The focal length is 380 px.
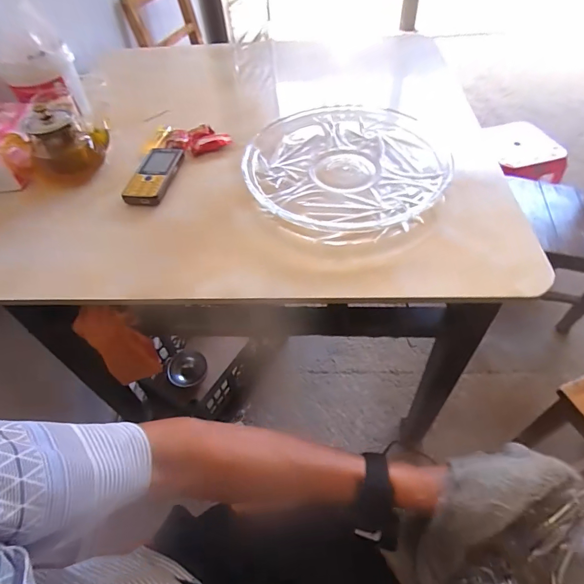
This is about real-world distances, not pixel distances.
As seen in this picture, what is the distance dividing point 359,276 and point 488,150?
44.20 inches

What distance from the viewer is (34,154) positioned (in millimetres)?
554

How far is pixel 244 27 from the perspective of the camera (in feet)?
7.87

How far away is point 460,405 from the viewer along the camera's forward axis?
3.536 ft

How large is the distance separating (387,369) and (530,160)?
0.82m

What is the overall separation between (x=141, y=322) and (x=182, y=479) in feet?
1.07

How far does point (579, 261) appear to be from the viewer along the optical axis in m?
0.96

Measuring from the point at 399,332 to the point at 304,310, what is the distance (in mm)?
156

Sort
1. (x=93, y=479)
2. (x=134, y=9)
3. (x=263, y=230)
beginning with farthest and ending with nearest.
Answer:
(x=134, y=9) → (x=263, y=230) → (x=93, y=479)

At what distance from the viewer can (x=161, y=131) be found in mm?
643

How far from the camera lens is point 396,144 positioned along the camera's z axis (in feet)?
1.94

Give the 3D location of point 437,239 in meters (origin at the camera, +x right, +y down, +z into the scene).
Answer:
(0.183, -0.066, 0.476)

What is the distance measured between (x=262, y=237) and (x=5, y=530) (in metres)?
0.37

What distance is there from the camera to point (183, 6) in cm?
126.6

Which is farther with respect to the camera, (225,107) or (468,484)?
(225,107)

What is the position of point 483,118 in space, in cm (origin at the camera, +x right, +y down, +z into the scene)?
(101.2, -91.2, 200.1)

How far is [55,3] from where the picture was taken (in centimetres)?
108.6

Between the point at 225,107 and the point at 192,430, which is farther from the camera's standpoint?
the point at 225,107

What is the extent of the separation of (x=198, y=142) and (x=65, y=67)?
0.27m

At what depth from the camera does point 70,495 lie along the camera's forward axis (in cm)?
27.0

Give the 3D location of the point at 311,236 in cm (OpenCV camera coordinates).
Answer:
(2.5, -7.2, 49.4)

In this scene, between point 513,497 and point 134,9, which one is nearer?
point 513,497

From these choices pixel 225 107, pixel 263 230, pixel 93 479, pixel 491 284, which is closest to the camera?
pixel 93 479
